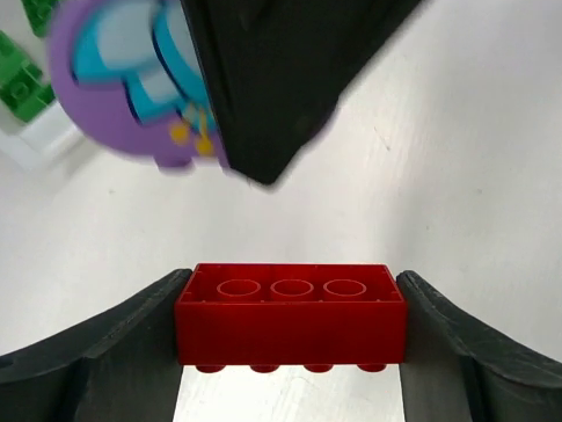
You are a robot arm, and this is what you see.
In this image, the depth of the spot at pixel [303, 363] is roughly 12.1 cm.
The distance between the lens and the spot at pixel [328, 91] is 8.9 cm.
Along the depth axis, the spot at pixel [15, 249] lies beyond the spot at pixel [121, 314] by 25.3 cm.
